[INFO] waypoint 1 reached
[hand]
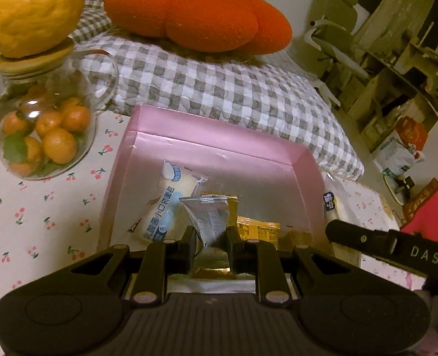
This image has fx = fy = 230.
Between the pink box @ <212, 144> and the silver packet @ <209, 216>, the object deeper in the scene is the pink box.
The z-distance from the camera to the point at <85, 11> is 15.3 inches.
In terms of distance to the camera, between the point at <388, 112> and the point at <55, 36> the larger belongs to the point at <388, 112>.
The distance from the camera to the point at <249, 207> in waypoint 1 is 10.4 inches.
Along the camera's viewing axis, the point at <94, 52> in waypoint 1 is 7.4 inches out.
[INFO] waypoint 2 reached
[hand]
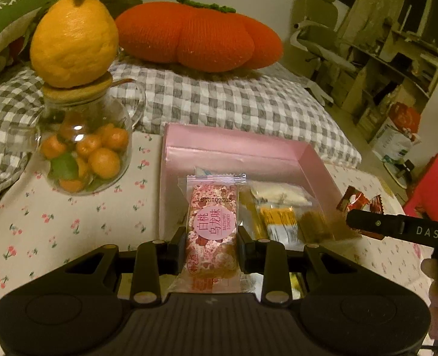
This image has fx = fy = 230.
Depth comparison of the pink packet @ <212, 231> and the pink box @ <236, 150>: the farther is the pink box.
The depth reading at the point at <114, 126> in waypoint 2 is 10.1 inches.
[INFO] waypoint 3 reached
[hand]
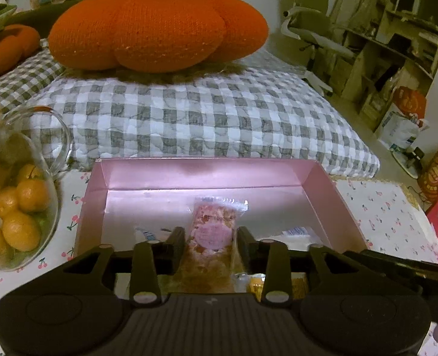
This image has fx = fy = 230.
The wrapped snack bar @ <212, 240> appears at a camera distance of 5.7 inches.
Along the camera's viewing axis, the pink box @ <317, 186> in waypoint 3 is 10.0 inches out.
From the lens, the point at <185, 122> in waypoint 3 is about 9.8 inches away.
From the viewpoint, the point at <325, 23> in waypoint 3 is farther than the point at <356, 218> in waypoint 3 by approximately 45.0 inches.
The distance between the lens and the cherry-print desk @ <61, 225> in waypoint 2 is 7.9 inches.
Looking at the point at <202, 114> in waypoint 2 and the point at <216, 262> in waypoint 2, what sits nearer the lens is the point at <216, 262> in waypoint 2.
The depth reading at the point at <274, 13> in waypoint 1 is 12.2 inches.
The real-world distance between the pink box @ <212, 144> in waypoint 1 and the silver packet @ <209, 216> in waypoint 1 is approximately 6.6 inches.
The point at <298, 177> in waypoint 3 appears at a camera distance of 10.7 inches.
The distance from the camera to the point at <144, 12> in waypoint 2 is 11.7 inches.
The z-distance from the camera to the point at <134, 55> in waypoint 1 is 10.4 inches.
